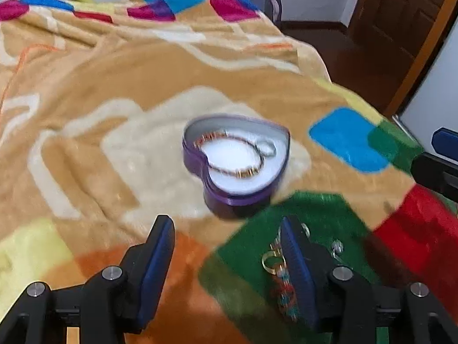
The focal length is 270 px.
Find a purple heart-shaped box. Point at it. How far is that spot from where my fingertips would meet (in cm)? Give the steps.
Where the fingertips would meet: at (227, 224), depth ≈ 13.1 cm
Purple heart-shaped box: at (228, 196), depth ≈ 20.5 cm
Forward = object depth - fingertip depth = 20.5 - 13.1 = 7.4 cm
Right of the fingertips ≈ 0.1 cm
Down from the fingertips ≈ -0.2 cm
Distance = sqrt(forward^2 + right^2 + down^2) = sqrt(7.4^2 + 0.1^2 + (-0.2)^2) = 7.4 cm
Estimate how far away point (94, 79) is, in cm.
29.2
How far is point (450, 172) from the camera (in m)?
0.105
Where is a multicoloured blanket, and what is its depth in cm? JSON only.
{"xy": [78, 100], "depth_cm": 27.9}
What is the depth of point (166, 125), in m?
0.285
